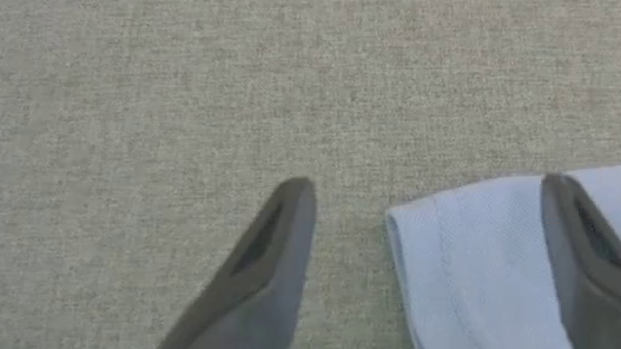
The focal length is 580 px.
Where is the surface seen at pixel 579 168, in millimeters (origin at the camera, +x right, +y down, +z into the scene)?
(79, -2, 164)

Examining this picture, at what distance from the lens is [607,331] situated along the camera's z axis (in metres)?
0.077

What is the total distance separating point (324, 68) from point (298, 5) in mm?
26

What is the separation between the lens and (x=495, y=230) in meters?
0.155

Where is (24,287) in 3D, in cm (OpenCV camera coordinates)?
(-7.7, 3.1, 17.4)

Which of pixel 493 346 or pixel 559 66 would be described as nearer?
pixel 493 346

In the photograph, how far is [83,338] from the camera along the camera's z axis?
16.7 cm

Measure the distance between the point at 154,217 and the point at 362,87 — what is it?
0.072 m

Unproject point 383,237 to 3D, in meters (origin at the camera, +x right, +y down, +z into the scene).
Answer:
(0.020, 0.018, 0.164)

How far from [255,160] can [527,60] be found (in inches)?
3.59

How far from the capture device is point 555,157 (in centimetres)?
16.6

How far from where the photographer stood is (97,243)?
0.176m

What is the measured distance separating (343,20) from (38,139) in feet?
0.329

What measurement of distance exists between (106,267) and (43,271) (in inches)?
0.69

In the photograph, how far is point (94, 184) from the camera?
0.183m

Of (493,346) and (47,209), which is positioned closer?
(493,346)

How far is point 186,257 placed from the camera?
171 mm

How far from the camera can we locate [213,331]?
0.079m

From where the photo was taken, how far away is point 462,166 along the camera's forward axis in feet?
0.555
